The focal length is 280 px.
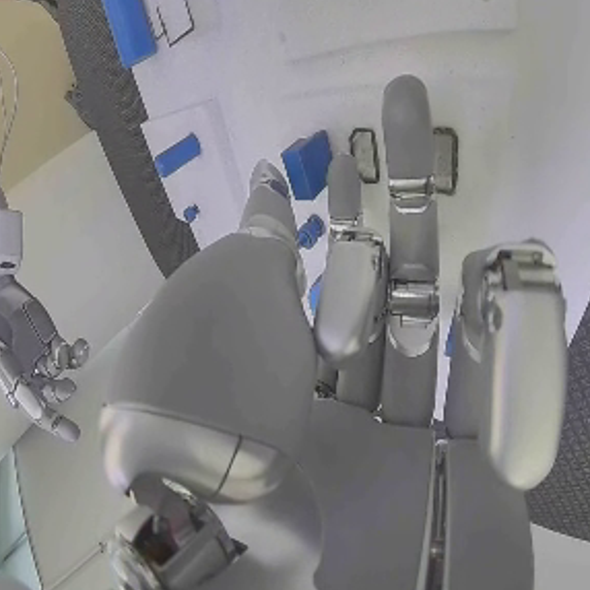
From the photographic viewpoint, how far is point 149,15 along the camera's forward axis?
155 millimetres

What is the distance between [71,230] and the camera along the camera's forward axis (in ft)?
3.75

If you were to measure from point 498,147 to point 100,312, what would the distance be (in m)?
1.78

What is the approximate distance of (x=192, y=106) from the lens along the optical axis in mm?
187

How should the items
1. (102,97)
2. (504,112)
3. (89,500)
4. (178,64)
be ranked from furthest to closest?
(89,500) > (102,97) > (178,64) > (504,112)

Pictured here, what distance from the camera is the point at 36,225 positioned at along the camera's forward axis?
99.9 centimetres

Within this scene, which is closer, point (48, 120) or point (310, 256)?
point (310, 256)

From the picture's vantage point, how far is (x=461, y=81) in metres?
0.08

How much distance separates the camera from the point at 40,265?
3.466ft

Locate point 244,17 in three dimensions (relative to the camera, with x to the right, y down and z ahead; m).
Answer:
(-0.028, -0.120, 0.118)

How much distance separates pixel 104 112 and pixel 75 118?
8.204ft

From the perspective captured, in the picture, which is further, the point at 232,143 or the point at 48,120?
the point at 48,120

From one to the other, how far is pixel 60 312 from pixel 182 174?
150.5 cm

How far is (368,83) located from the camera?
102 millimetres

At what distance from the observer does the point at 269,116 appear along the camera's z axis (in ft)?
0.49

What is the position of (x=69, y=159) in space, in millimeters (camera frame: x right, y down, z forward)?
(-1138, -497, 1045)

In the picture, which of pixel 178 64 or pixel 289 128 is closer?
pixel 289 128

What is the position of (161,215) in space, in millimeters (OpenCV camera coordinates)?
(-220, -100, 420)

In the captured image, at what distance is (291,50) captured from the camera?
110 mm

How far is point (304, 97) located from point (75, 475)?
157.9cm

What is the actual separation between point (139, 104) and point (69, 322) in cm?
147.8

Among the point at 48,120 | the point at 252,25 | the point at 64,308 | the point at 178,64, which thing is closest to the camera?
the point at 252,25

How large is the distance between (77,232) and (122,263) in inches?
12.03
